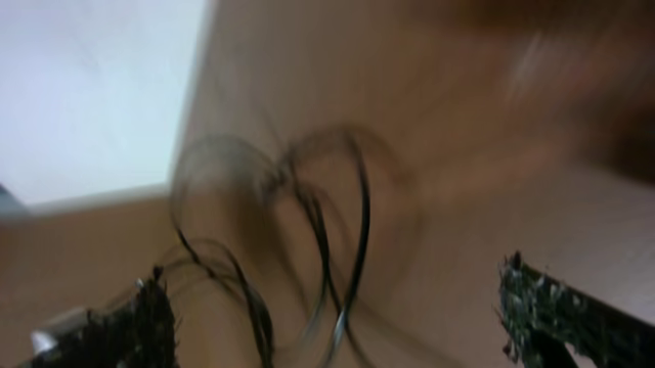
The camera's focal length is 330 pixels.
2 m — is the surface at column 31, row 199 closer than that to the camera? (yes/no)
yes

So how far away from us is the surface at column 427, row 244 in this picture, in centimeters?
18.5 cm

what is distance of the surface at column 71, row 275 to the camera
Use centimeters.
87.7 cm

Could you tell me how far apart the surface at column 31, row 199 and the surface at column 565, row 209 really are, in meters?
1.138 m

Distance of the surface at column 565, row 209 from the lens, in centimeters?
12.4 cm

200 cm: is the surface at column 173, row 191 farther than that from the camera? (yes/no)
no

